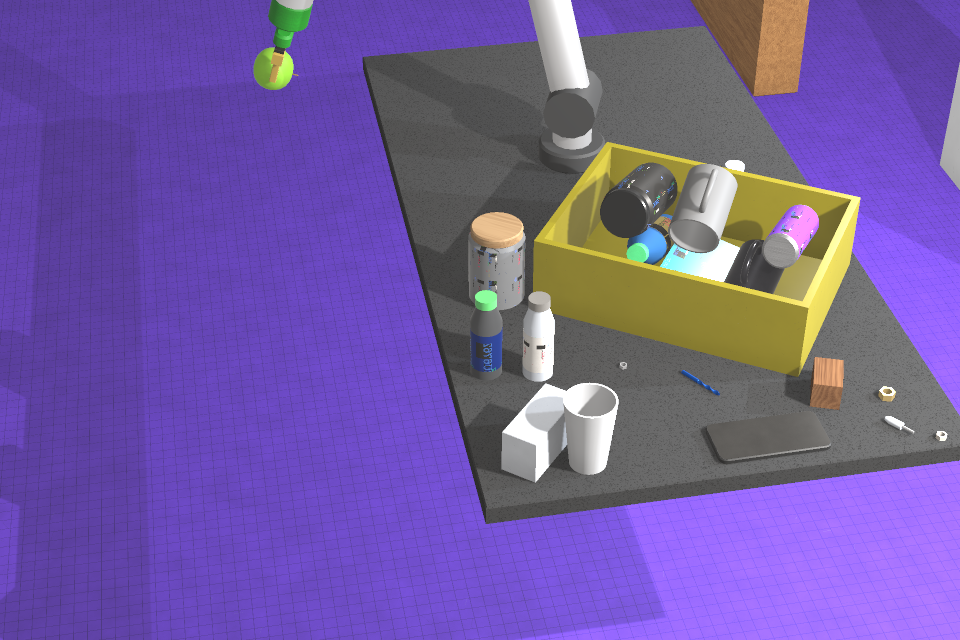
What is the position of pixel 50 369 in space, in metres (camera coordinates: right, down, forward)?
(-0.892, 0.103, 3.342)

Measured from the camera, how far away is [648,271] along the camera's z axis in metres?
2.245

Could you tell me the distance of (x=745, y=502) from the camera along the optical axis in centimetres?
301.7

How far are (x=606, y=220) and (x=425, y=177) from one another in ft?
1.417

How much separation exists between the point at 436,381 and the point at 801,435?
4.212 feet

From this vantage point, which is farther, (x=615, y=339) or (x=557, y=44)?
(x=557, y=44)

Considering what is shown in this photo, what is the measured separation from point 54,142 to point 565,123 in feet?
6.232

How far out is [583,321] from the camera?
2.345 metres

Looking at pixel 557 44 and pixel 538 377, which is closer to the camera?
pixel 538 377

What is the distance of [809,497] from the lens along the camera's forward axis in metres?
3.027

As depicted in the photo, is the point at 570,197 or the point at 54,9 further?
the point at 54,9

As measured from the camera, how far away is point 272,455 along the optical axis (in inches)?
123.11

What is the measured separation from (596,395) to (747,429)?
0.729 ft

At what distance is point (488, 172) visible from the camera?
8.770 ft

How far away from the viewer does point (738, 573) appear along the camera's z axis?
113.06 inches

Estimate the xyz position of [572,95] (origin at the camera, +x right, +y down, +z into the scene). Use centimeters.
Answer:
(14.9, -36.1, 258.7)

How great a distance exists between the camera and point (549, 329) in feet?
7.174
